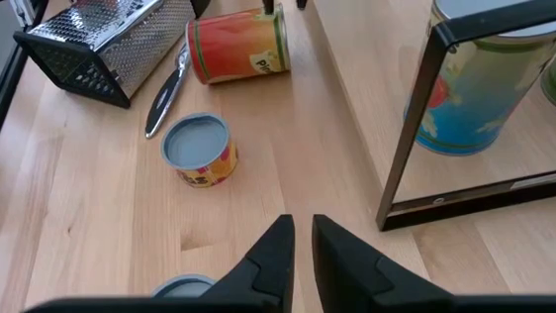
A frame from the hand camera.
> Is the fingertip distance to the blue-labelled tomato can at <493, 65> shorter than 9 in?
Yes
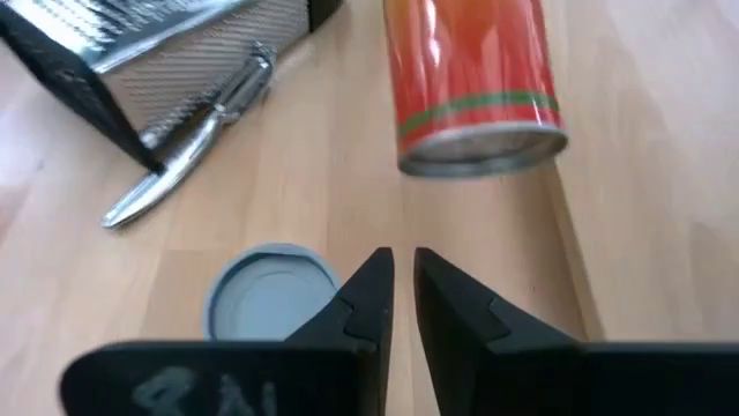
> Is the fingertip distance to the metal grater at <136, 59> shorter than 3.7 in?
No
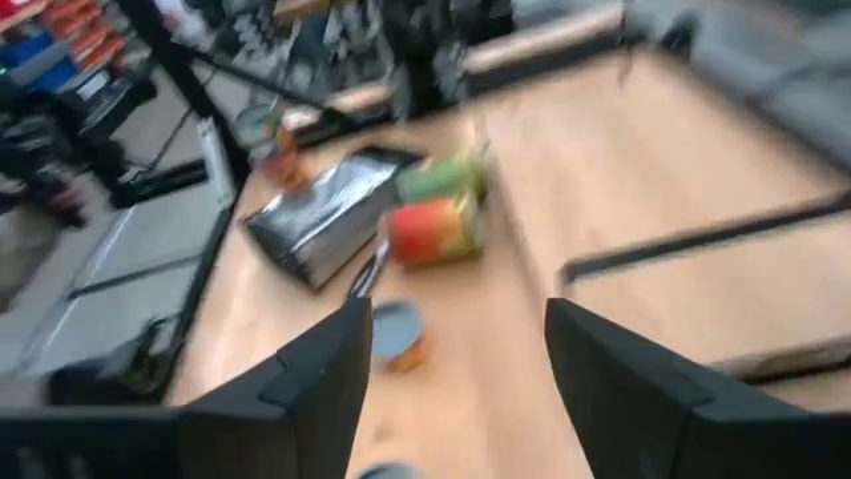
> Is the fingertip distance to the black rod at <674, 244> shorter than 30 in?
Yes
